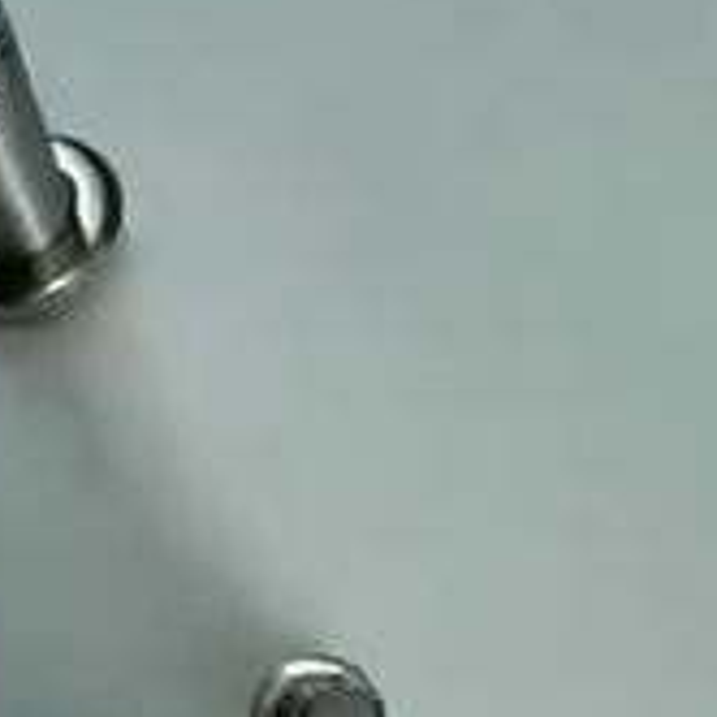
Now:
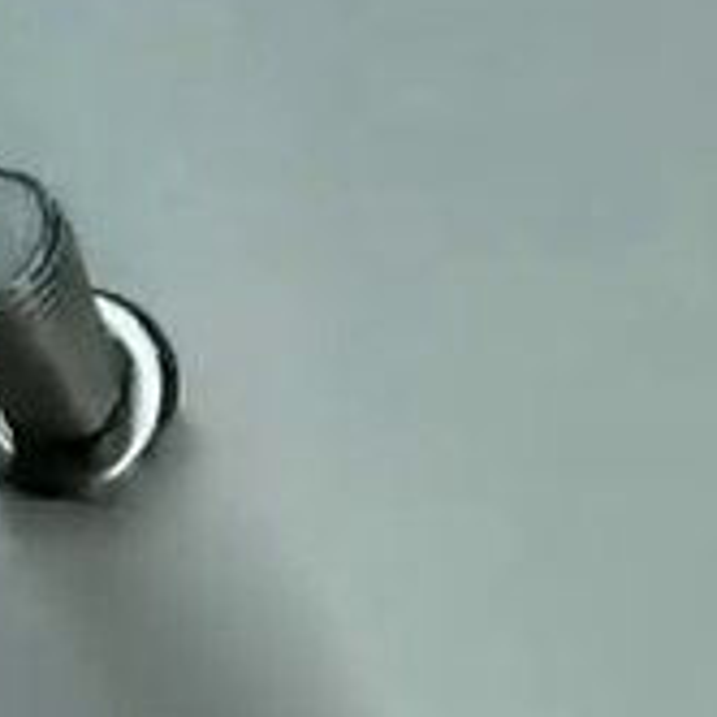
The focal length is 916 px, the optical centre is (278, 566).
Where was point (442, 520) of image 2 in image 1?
[387, 311]
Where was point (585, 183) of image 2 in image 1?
[487, 23]
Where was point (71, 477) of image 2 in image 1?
[23, 293]
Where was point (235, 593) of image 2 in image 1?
[193, 396]
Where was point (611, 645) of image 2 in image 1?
[571, 414]
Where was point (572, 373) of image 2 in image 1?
[495, 177]
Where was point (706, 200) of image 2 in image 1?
[604, 30]
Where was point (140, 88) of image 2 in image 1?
out of view
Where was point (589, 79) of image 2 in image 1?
out of view
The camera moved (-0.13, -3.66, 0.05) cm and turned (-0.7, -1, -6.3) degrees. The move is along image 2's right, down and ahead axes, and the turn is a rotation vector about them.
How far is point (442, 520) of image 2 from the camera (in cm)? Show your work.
Same point in image 1: (387, 311)
Lens distortion: too large to triangulate
Estimated depth: about 15.5 cm
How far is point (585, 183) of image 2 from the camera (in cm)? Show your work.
Same point in image 1: (487, 23)
Lens distortion: too large to triangulate
Estimated depth: about 16.8 cm
